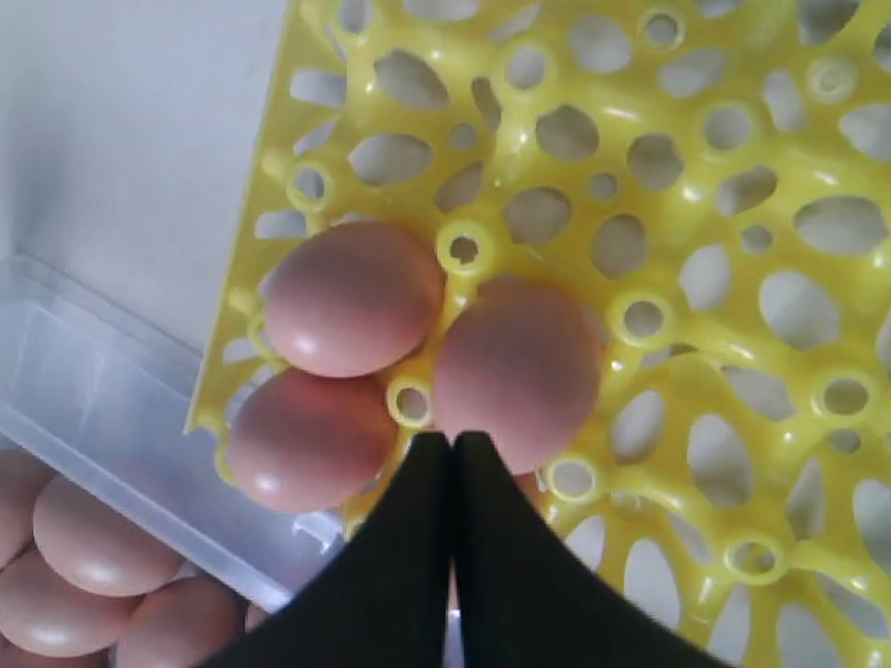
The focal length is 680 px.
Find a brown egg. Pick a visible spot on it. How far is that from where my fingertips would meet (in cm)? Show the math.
Where the fingertips would meet: pixel (452, 485), depth ≈ 12.0 cm
Brown egg: pixel (354, 302), depth ≈ 17.2 cm
Forward = object depth - fingertip depth = 17.2 - 12.0 = 5.2 cm
Right of the fingertips ≈ -2.4 cm
Down from the fingertips ≈ -3.2 cm
Distance = √(forward² + right² + down²) = √(5.2² + (-2.4)² + (-3.2)²) = 6.6 cm
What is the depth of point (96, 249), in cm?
27.1
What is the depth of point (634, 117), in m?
0.17
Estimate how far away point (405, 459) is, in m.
0.10
